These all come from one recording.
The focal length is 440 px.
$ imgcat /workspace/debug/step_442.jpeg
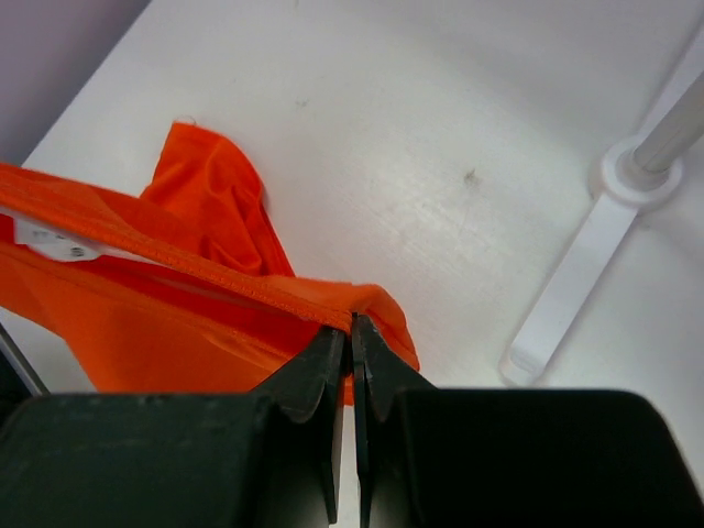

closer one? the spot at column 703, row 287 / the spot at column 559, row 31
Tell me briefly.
The spot at column 703, row 287, it seems.

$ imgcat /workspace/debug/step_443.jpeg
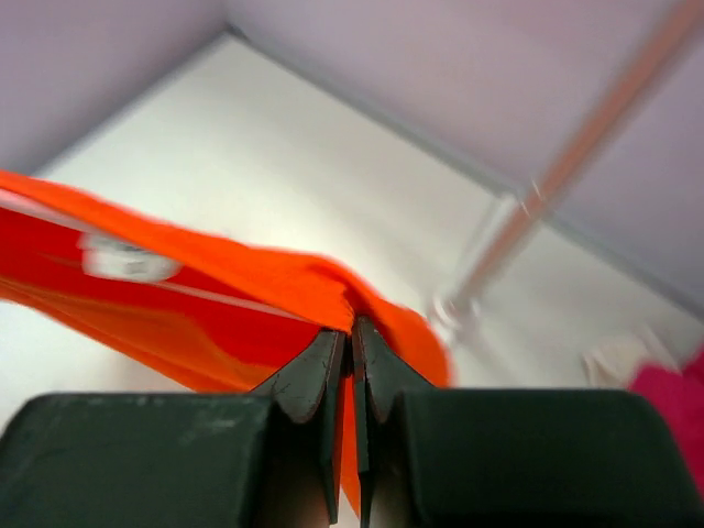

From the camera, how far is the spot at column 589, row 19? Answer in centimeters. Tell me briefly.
Its depth is about 40.9 cm.

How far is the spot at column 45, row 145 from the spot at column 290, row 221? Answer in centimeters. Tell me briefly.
The distance is about 39.8 cm.

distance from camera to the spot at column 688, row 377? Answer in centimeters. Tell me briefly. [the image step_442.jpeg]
30.9 cm from the camera.

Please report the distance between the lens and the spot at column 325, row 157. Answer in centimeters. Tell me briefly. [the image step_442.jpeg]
Approximately 43.2 cm.

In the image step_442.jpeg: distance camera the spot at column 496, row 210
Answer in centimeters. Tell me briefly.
37.4 cm, roughly.

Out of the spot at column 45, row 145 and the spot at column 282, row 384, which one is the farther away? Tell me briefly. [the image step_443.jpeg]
The spot at column 45, row 145, by depth.

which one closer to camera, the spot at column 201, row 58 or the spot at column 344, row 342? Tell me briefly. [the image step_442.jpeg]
The nearer one is the spot at column 344, row 342.

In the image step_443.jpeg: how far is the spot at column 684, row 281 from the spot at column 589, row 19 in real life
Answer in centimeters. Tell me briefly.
Approximately 35.4 cm.

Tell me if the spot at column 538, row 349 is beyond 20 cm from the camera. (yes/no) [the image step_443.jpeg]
yes

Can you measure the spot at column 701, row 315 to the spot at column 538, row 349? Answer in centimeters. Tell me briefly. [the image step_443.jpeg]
I get 22.4 cm.

